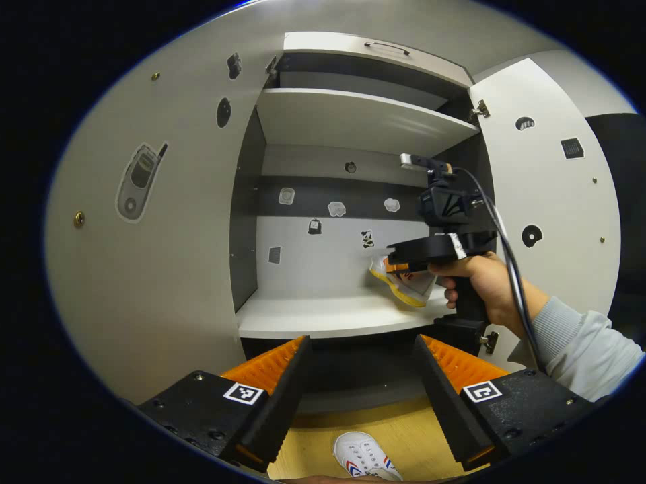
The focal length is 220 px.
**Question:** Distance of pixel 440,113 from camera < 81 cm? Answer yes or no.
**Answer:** Yes.

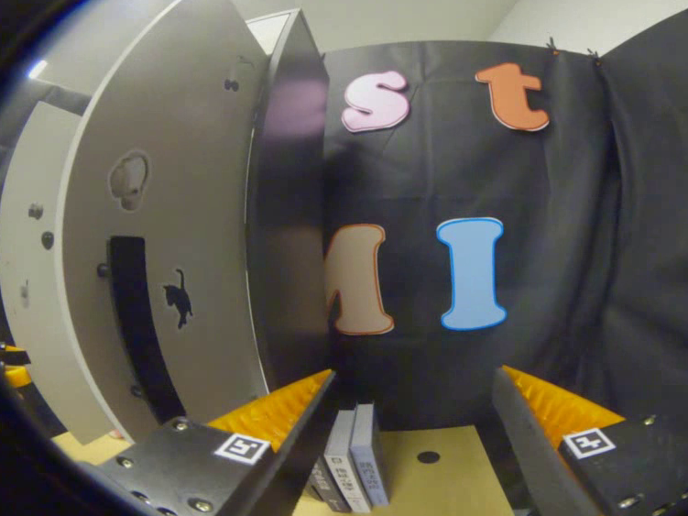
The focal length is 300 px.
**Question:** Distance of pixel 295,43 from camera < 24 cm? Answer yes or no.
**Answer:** No.

